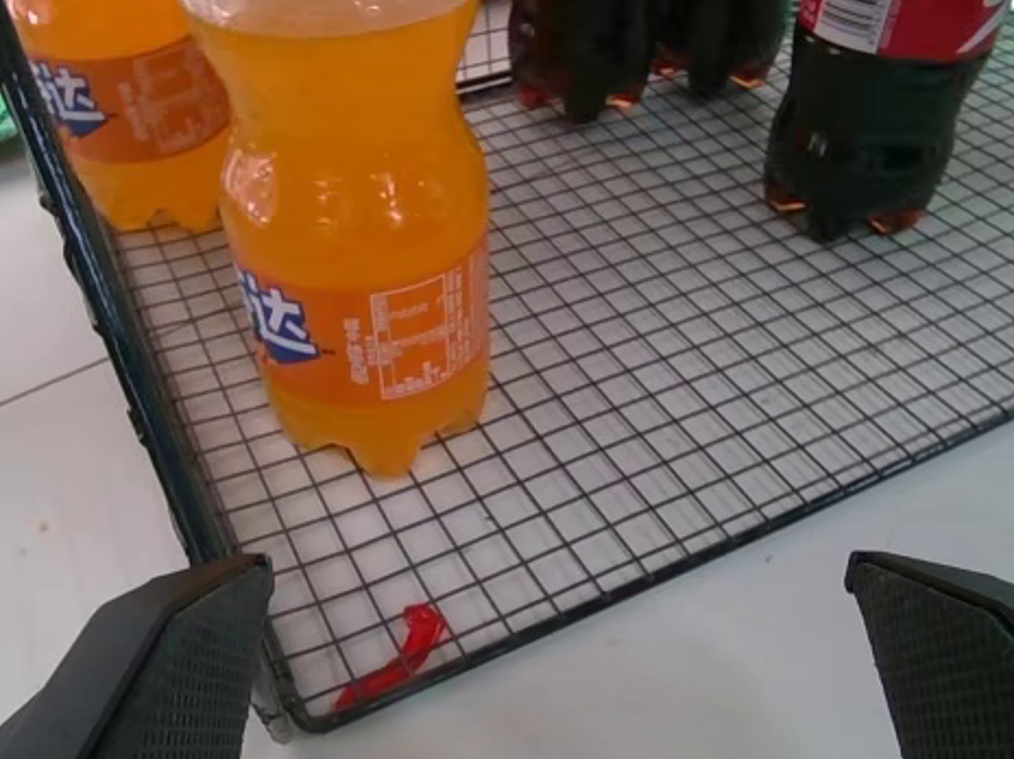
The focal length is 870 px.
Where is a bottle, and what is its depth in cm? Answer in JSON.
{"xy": [354, 195], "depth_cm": 17.8}
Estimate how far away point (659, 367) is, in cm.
26.2
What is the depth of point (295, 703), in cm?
19.2
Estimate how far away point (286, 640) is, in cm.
20.5
